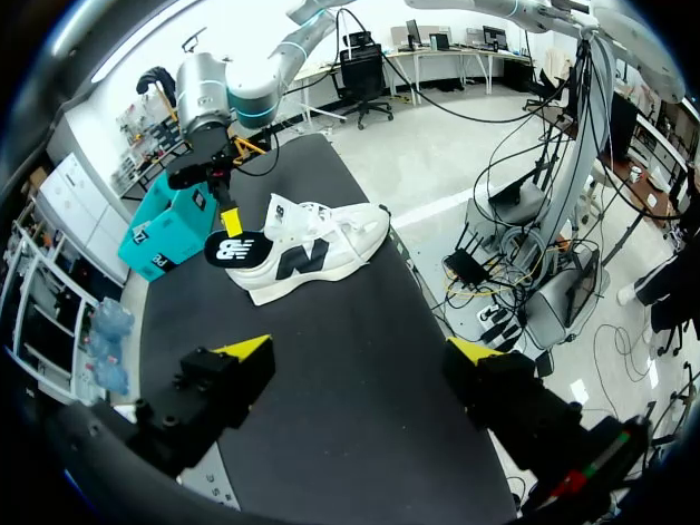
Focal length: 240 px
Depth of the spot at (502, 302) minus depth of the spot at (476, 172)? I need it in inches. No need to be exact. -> -28
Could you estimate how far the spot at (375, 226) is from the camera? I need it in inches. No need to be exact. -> 15
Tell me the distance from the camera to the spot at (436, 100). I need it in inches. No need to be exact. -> 98
